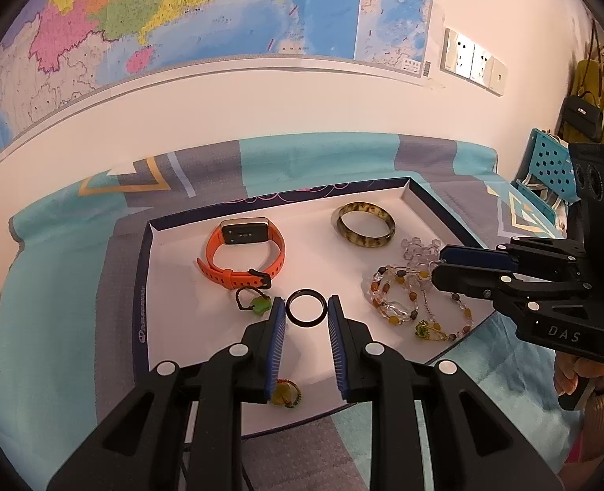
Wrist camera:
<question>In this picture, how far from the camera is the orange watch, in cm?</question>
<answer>21.4</answer>
